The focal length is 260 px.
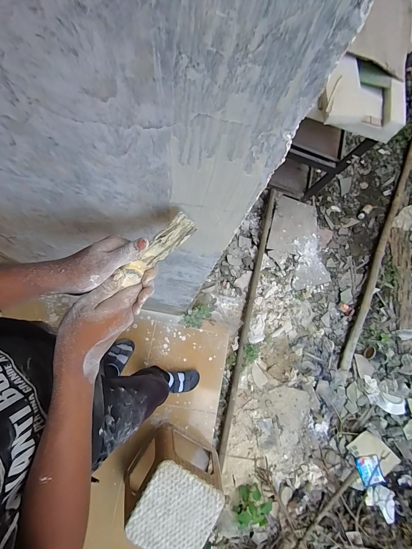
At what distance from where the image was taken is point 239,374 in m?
1.337

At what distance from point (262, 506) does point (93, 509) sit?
0.769 meters

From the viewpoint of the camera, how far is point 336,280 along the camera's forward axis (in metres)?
1.602

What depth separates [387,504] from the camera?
1178 mm

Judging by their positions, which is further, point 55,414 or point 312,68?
point 55,414

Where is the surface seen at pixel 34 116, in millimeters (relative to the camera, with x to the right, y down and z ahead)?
(-137, -124, 212)

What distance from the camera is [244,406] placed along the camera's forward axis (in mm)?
1316

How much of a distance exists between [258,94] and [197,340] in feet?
4.109

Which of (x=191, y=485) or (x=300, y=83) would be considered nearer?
(x=300, y=83)

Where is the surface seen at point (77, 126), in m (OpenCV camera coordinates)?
(-0.105, -0.117, 0.216)

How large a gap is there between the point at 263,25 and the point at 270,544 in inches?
66.25

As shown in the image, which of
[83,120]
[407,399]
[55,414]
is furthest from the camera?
[407,399]

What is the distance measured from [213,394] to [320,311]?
30.42 inches

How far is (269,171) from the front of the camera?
0.230m

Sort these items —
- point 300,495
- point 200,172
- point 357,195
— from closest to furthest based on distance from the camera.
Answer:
point 200,172 → point 300,495 → point 357,195

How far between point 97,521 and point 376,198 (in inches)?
91.39

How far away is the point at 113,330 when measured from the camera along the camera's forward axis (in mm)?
304

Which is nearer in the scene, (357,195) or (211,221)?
(211,221)

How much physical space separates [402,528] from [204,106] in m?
1.835

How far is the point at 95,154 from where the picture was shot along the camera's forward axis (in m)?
0.245

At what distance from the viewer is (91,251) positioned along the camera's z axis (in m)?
0.290

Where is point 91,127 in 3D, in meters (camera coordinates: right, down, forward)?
(-0.093, -0.115, 0.215)

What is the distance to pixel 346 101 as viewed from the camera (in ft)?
3.490
